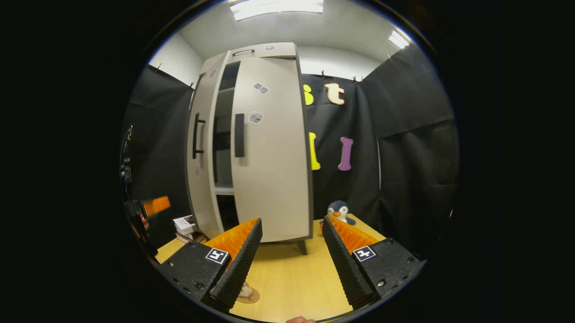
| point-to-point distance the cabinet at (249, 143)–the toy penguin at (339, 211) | 434 millimetres. |
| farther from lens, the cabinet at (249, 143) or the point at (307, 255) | The point at (307, 255). |
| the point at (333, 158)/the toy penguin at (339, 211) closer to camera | The toy penguin at (339, 211). |
